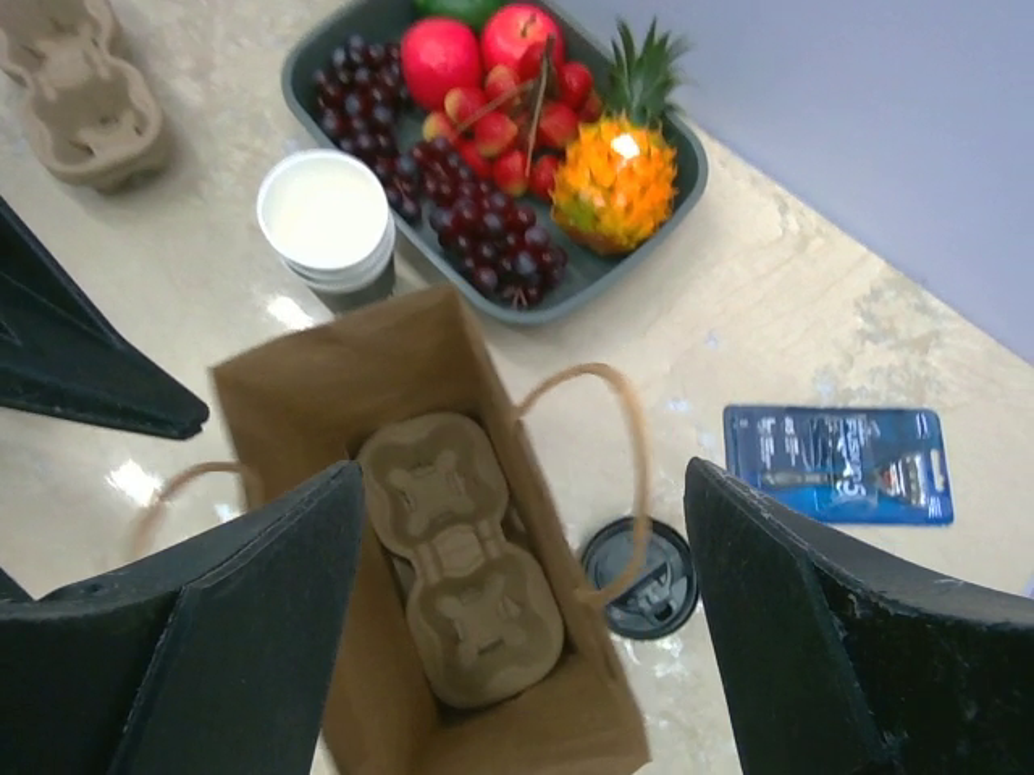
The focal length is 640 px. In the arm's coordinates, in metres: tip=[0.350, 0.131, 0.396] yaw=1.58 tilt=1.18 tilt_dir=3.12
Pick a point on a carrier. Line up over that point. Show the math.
Carrier: at (461, 557)
Going straight down, the gripper lands at: (497, 556)
Gap right in the picture ≈ -0.028 m
Gap up in the picture ≈ -0.001 m
Picture right, in the arm's axes = (cos(yaw), sin(yaw)) = (cos(1.58), sin(1.58)) = (-0.009, 1.000)
Picture up, in the arm's axes = (-sin(yaw), cos(yaw)) = (-1.000, -0.009)
Move = gap right * picture right + gap up * picture up = -0.028 * (-0.009, 1.000) + (-0.001) * (-1.000, -0.009) = (0.001, -0.028) m
Goal = tip + move = (0.350, 0.131) + (0.001, -0.028) = (0.351, 0.103) m
Distance to move = sqrt(0.001^2 + (-0.028)^2) = 0.028 m
Lined up already (within 0.02 m)? 0.028 >= 0.02, so no
